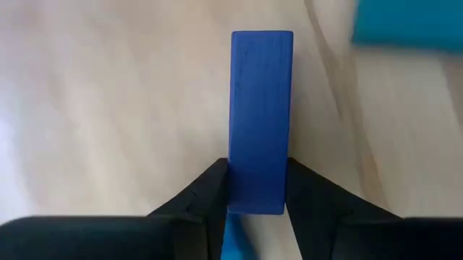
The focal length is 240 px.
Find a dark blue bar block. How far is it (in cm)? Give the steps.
Location: (261, 48)
Edges: (257, 213), (262, 31)
Span in the image = √((262 - 257)² + (213 - 31)²) = 182 px
Real span ≈ 7.3 cm
Distance from the camera = focal length · real span / span in the image = 240 · 7.3 / 182 = 9.6 cm
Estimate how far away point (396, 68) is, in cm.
10.6
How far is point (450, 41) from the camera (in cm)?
9.4
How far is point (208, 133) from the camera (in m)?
0.12
